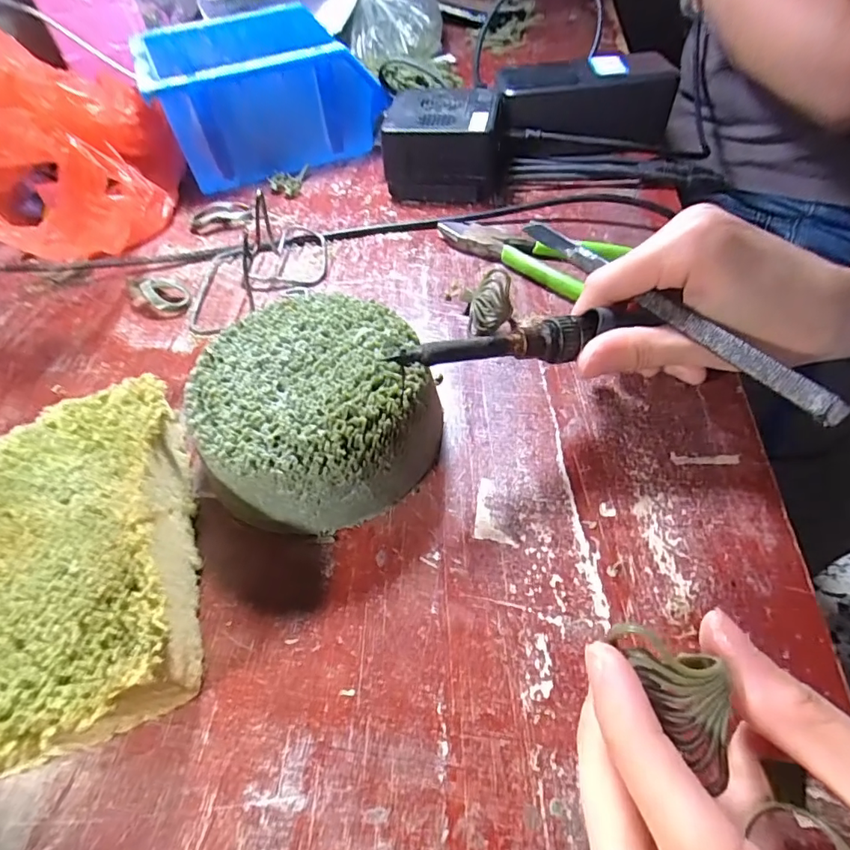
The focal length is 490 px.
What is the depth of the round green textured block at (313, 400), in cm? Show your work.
Edges: (183, 414), (443, 414)
Actual size ≈ 11.6 cm
Apparent size = 443 - 183 = 260 px
Distance = focal length · actual size / apparent size = 490 · 11.6 / 260 = 21.9 cm
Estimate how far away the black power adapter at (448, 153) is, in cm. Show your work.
Edges: (381, 146), (499, 146)
Actual size ≈ 8.6 cm
Apparent size = 499 - 381 = 118 px
Distance = focal length · actual size / apparent size = 490 · 8.6 / 118 = 35.7 cm
